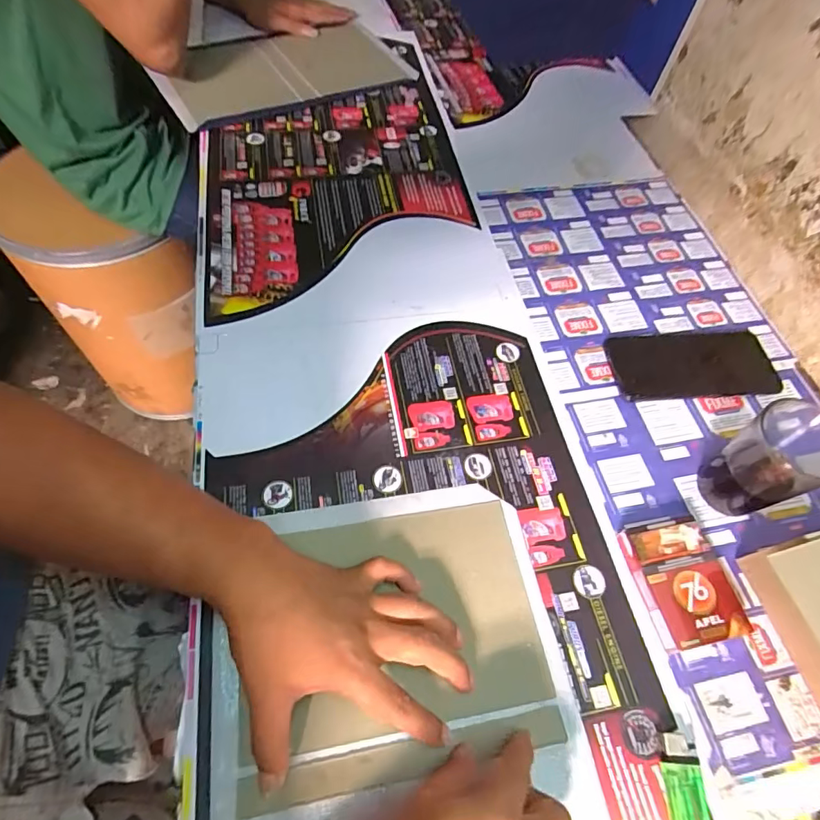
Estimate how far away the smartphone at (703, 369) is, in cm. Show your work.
Opposite edges: (611, 369), (771, 362)
True size parallel to the image plane ~ 16.0 cm
Apparent size = sqrt((771 - 611)**2 + (369 - 362)**2) = 160 px
Focal length ~ 490 px
Distance = focal length * true size / apparent size = 490 * 16.0 / 160 = 49.0 cm
